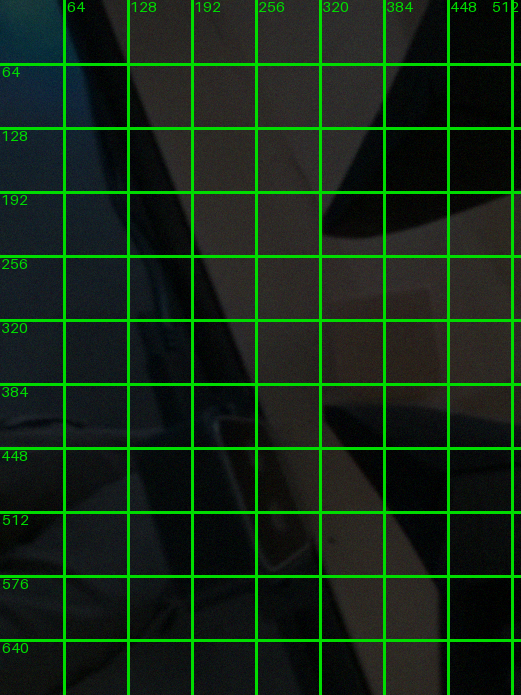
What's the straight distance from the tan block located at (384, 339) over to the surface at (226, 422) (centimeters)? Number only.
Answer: 5.2
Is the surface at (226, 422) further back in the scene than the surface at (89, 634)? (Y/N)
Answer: N
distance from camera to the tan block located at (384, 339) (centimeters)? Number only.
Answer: 13.9
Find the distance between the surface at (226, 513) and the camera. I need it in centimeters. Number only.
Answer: 11.5
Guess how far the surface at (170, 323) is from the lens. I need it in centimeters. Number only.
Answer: 16.3
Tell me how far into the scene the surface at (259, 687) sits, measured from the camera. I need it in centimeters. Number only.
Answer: 80.5
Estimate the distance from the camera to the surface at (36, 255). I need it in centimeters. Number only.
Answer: 114.7
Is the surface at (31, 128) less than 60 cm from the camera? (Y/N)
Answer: N
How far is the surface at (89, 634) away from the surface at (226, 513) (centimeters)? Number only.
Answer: 43.7
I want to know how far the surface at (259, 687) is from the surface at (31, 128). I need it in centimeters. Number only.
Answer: 135.6
